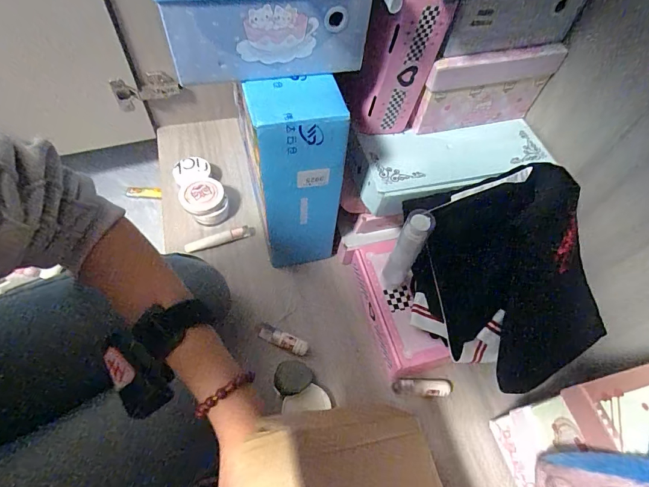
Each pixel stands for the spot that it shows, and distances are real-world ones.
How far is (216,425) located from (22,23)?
682 mm

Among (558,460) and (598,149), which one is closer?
(558,460)

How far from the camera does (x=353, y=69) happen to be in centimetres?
42.1

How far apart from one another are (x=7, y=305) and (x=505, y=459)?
0.597m

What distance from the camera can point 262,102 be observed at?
0.401 metres

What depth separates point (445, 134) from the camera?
55.5 centimetres

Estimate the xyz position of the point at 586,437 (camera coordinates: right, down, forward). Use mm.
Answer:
(241, 179, 355)

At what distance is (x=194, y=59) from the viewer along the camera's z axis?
0.377m

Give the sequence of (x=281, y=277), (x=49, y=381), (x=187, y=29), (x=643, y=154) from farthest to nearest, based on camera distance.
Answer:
(x=281, y=277), (x=643, y=154), (x=49, y=381), (x=187, y=29)

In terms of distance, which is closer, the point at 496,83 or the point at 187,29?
the point at 187,29

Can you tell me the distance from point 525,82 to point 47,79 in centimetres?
75.2

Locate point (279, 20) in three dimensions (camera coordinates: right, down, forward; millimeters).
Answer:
(-42, -212, 366)

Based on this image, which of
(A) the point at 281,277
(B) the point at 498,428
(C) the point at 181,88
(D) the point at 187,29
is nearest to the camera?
(D) the point at 187,29

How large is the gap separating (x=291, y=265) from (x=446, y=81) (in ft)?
1.131

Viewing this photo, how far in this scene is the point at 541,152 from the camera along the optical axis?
0.545 metres

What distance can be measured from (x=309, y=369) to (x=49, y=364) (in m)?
0.304

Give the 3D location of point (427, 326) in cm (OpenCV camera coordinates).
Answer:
(13.3, 10.8, 49.6)

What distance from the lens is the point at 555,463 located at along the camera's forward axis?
355 mm

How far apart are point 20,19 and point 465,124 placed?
2.255 ft

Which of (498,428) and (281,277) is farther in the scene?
(281,277)

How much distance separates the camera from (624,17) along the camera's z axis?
0.445 metres

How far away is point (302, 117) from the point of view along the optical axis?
390mm

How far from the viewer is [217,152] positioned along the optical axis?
0.757 metres
